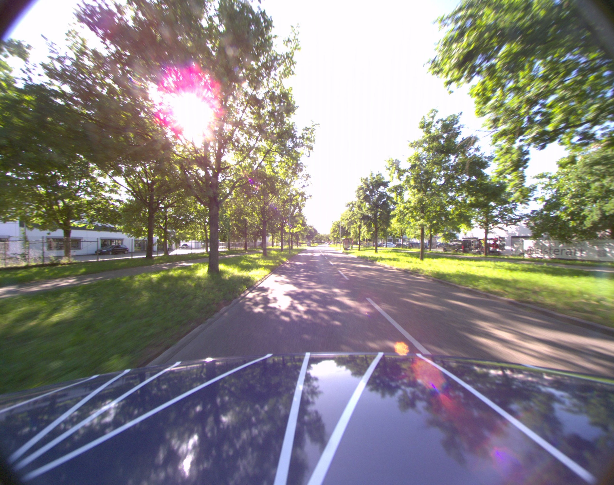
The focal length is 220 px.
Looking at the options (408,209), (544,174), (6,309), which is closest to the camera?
(6,309)

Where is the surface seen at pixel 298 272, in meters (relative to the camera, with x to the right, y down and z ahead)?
(-0.57, 1.58, 12.24)

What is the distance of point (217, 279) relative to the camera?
9.36m

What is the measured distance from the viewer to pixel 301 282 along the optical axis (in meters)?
9.16

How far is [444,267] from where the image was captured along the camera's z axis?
12.8 meters

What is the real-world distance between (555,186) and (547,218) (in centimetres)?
452

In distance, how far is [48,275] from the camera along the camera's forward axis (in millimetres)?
9500

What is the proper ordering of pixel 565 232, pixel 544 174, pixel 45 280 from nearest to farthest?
pixel 45 280
pixel 565 232
pixel 544 174

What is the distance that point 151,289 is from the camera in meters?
7.33

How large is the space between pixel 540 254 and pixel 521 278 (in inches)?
681

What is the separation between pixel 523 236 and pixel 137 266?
40.0m

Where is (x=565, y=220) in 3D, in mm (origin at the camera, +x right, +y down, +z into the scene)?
(19945, -1914, 16696)

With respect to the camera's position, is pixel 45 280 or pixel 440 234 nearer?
pixel 45 280

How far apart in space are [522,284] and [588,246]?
16169 mm

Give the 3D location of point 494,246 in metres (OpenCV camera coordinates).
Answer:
(24.45, 0.18, 28.33)

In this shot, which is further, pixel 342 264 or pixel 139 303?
pixel 342 264

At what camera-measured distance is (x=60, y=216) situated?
605 inches

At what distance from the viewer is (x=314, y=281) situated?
926cm

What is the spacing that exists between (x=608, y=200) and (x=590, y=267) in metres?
8.07

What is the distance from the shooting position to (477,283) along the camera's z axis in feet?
25.9

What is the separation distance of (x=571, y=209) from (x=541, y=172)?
19.0 ft

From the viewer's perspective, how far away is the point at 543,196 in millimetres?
21651

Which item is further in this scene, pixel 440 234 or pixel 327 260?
pixel 327 260
